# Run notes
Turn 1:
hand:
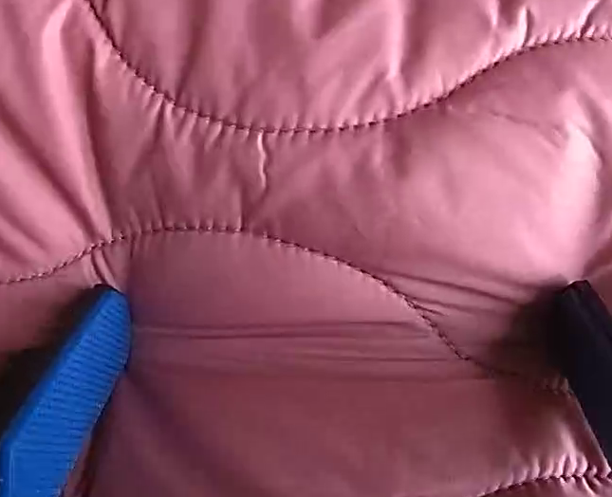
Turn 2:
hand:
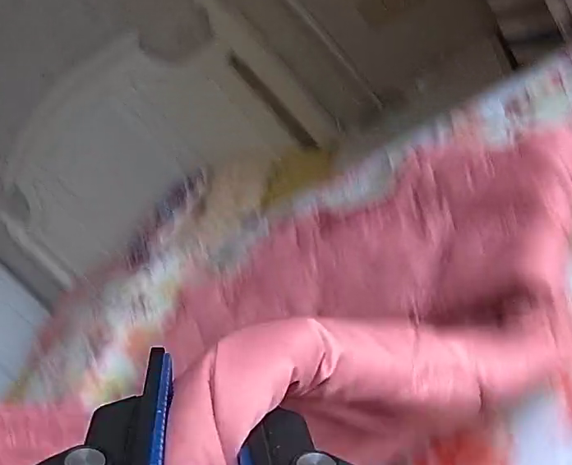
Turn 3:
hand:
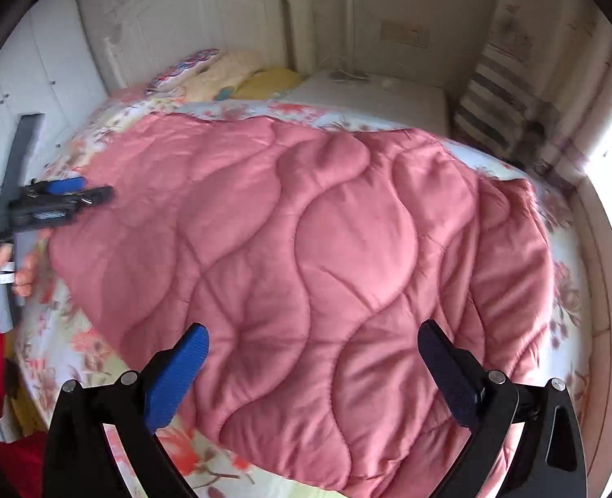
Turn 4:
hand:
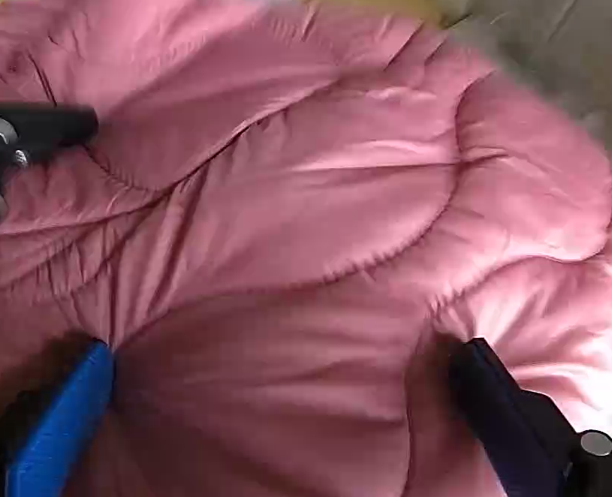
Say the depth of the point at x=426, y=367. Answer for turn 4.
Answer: Roughly 0.116 metres
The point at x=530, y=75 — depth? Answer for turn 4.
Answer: Roughly 0.745 metres
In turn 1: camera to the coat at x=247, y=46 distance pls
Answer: Roughly 0.105 metres
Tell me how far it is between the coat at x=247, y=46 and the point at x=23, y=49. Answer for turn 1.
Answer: Roughly 0.047 metres
